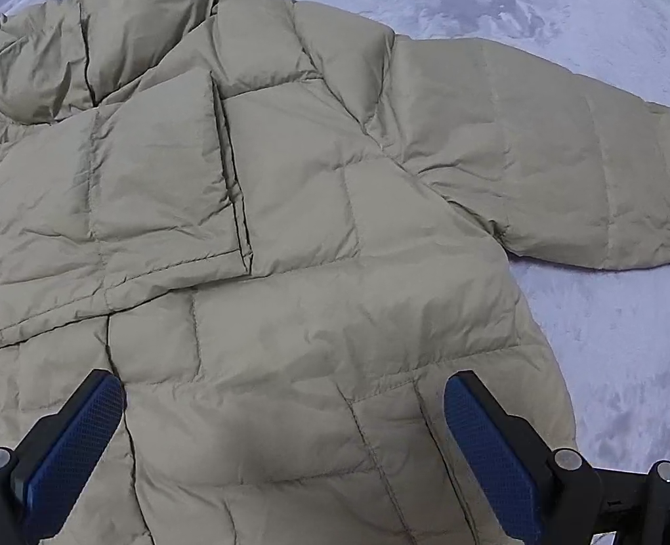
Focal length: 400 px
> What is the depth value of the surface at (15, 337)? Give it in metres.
Approximately 0.210 metres.
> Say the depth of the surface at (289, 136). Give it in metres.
Approximately 0.236 metres.
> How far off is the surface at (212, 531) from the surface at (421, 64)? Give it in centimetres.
Approximately 31.6 centimetres.
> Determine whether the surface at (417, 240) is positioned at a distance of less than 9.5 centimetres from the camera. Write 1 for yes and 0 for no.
0
